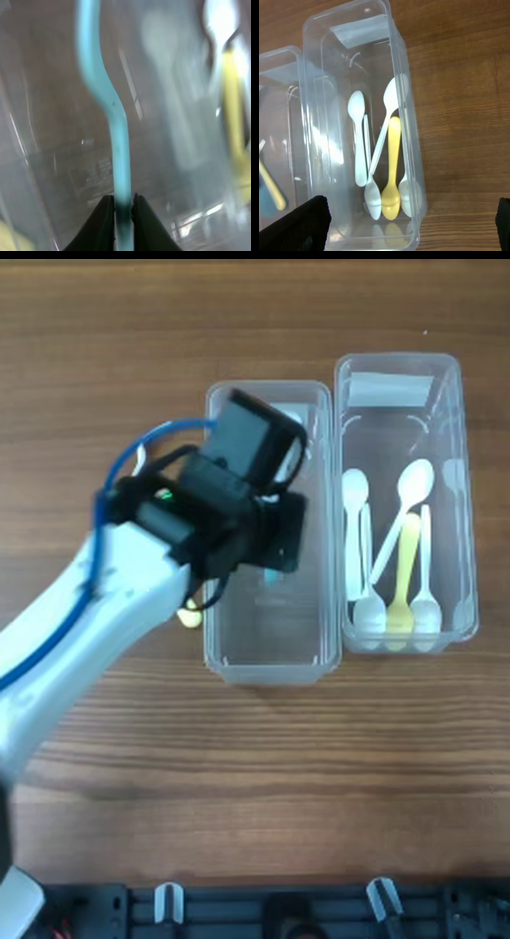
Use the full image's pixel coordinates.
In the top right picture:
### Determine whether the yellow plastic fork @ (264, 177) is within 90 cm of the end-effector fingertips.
yep

